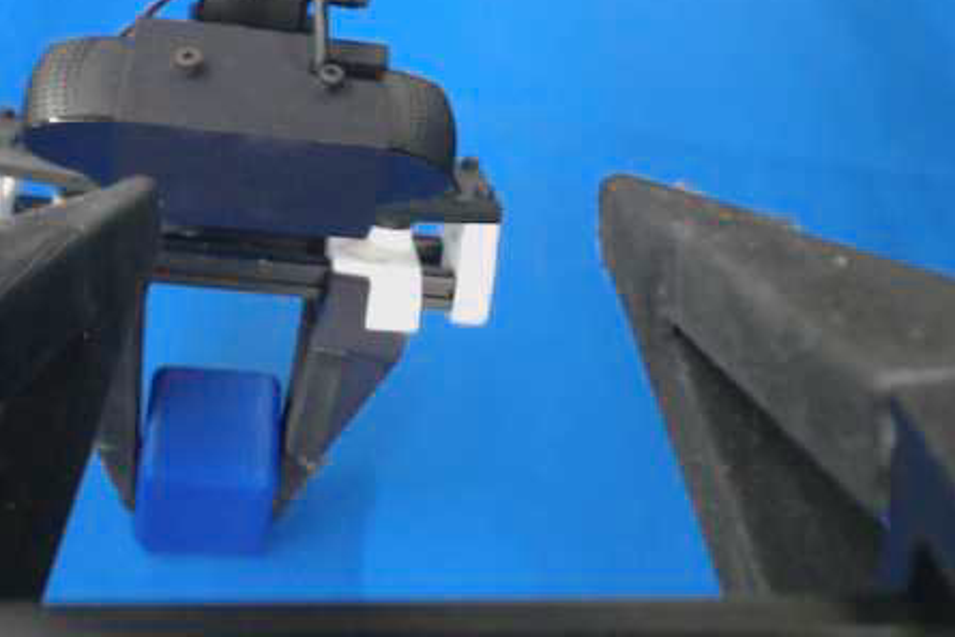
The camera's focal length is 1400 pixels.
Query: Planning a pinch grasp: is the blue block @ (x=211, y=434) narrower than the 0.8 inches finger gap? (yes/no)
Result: no
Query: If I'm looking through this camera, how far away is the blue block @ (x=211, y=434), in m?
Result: 0.382
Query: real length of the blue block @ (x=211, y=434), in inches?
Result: 2.1
